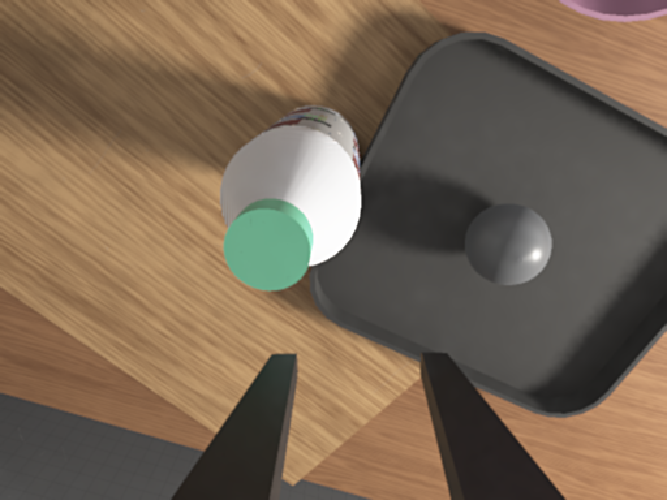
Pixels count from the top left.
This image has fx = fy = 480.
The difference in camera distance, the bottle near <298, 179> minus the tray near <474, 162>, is -15.4 cm.
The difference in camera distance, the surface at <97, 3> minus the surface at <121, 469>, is -32.0 cm.
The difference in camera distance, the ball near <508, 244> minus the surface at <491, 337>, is -8.7 cm.
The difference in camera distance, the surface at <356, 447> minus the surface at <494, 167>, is 10.4 cm.
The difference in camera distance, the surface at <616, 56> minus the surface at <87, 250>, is -6.7 cm.
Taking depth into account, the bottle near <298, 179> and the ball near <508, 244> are 17.5 cm apart.
